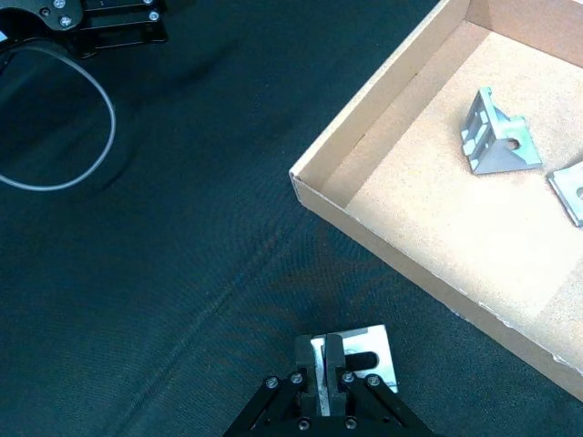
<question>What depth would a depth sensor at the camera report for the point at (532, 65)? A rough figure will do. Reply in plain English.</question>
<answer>The camera depth at the point at (532, 65) is 253 millimetres.</answer>
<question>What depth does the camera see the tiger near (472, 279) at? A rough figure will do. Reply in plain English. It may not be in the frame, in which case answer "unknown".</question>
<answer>unknown</answer>
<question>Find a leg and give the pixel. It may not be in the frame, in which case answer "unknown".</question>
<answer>unknown</answer>
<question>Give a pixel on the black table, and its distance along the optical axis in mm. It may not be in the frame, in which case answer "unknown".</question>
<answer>(165, 237), 245 millimetres</answer>
